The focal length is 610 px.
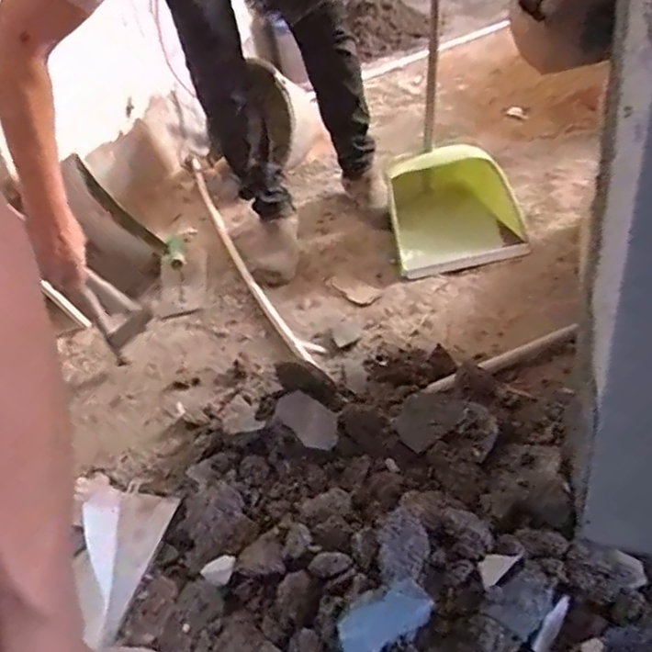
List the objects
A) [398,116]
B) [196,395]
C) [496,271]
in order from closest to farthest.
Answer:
[196,395] < [496,271] < [398,116]

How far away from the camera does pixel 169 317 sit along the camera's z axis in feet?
3.78

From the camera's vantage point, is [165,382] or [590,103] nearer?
[165,382]

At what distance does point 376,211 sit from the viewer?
127.9 cm

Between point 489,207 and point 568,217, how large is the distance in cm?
15.4

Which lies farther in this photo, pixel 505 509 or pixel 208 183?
pixel 208 183

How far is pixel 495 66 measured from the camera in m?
2.33

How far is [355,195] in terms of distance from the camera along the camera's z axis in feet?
4.46

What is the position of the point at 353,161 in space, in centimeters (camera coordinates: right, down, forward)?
(6.0, -36.4, 134.0)

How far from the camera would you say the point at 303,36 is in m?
1.17

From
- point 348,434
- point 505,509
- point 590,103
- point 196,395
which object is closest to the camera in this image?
point 505,509

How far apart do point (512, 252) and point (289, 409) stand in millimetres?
599

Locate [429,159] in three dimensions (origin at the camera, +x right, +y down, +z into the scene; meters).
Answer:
(0.207, -0.334, 1.215)

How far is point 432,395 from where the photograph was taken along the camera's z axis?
78.8 centimetres

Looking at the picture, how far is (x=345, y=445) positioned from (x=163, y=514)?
224 millimetres

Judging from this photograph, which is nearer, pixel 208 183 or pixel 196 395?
pixel 196 395

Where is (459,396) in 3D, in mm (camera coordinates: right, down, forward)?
(174, 91, 790)

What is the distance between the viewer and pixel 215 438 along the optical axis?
0.77m

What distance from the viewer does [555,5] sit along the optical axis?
0.51 meters

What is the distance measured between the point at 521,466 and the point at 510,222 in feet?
2.05

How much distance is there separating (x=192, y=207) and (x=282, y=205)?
383mm

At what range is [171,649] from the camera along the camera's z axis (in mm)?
563

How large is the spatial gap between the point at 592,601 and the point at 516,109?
147.9 cm
